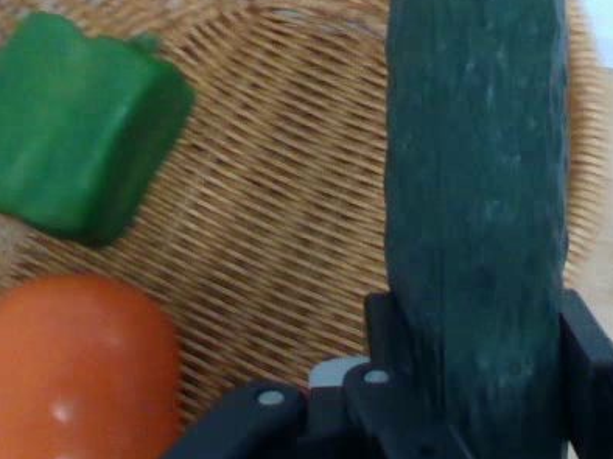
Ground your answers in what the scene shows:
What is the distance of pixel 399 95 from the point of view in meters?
0.177

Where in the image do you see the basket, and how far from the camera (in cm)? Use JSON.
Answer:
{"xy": [276, 67], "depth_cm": 39.0}

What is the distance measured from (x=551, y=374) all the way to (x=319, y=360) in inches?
8.02

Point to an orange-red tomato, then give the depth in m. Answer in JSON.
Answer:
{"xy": [66, 392], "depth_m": 0.297}

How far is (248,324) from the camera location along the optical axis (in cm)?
37.4

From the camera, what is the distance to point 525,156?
0.540 ft

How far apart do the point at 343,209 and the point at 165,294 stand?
0.080 m

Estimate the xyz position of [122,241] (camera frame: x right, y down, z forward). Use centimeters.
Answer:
(-7.6, 0.5, 39.2)

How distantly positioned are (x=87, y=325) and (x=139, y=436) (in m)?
0.039

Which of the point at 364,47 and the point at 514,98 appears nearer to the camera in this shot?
the point at 514,98

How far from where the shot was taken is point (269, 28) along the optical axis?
0.394 m

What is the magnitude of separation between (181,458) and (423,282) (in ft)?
0.197

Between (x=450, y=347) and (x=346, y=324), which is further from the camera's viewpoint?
(x=346, y=324)

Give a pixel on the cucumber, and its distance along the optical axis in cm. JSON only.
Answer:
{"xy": [478, 162], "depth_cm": 16.4}

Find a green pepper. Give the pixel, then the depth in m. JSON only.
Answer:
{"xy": [73, 143], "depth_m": 0.336}

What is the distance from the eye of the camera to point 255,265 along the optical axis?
14.83 inches

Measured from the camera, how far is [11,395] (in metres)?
0.299

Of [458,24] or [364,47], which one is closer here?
[458,24]

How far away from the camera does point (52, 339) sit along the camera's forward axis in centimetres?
30.4

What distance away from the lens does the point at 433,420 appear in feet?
0.416

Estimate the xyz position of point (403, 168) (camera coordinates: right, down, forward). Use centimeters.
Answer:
(1.8, -1.1, 17.4)
